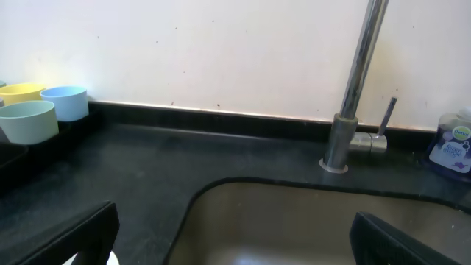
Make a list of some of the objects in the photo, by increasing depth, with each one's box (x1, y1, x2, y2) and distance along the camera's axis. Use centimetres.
- black tray: [0, 106, 102, 195]; 33.6 cm
- light green cup: [0, 101, 59, 144]; 36.1 cm
- sink basin: [166, 183, 471, 265]; 37.6 cm
- metal faucet: [319, 0, 397, 173]; 37.8 cm
- white round object: [458, 106, 471, 121]; 39.3 cm
- purple soap bottle: [425, 107, 471, 183]; 40.2 cm
- yellow cup: [0, 83, 45, 105]; 43.2 cm
- light blue cup: [40, 86, 88, 121]; 45.0 cm

